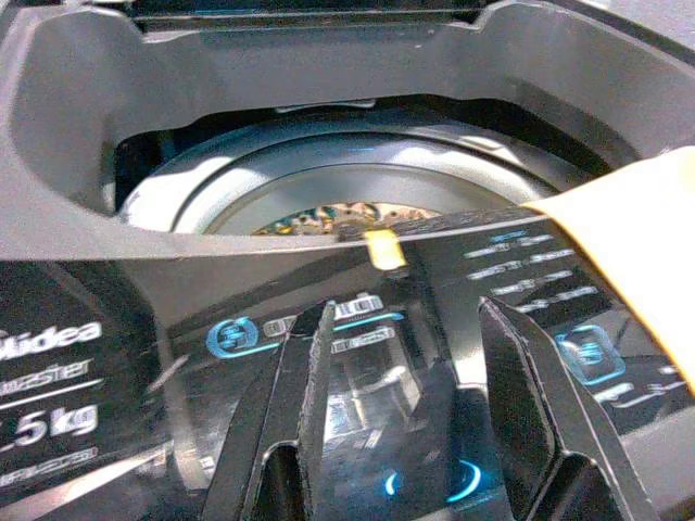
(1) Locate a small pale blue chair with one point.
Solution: I can't spot any small pale blue chair.
(2) what depth is point (x=521, y=350) at
Roughly is fine. Tell me briefly.
Solution: 83 mm or so.
(3) Give me the depth of point (x=356, y=343). Roughly is fine. Tell me briefly.
Solution: Looks like 124 mm.
(4) At which pixel can you see the panel, and how far away, in mm?
Solution: (x=66, y=358), 111 mm
